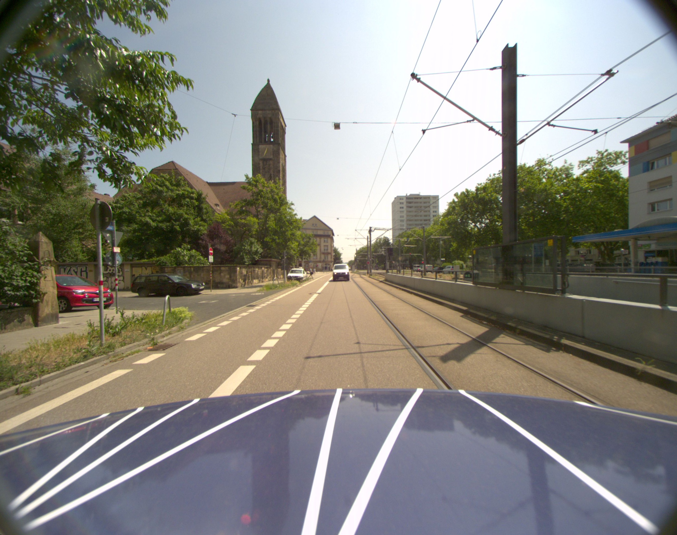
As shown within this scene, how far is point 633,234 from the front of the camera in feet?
80.2

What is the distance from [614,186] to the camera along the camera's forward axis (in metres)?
41.2

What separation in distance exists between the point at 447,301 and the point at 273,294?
34.3 ft

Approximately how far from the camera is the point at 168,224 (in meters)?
22.5

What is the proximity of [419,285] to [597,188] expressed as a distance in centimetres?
4720

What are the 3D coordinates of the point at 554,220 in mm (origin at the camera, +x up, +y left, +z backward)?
(8924, -38471, -42602)

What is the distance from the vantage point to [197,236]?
2889cm

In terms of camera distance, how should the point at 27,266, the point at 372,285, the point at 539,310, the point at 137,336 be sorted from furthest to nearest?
the point at 372,285
the point at 27,266
the point at 137,336
the point at 539,310

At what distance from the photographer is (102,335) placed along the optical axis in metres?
5.55

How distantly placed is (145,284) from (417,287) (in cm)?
1709

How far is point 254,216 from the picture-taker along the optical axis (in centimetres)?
3025

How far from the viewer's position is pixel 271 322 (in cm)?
764

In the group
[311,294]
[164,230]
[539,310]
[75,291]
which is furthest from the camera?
[164,230]

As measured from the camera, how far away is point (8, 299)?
588 centimetres

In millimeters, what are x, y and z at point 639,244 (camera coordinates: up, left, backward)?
(3515, -41331, -32800)

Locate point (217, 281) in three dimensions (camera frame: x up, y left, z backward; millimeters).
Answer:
(-921, 9819, -19046)

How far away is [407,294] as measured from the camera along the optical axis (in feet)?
44.8

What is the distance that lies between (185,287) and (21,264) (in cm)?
910

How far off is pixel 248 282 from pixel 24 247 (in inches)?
583

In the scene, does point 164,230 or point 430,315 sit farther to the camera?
point 164,230

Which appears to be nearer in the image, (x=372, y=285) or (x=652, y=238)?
(x=372, y=285)

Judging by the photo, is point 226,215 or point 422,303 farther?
point 226,215

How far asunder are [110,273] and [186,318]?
1822 cm
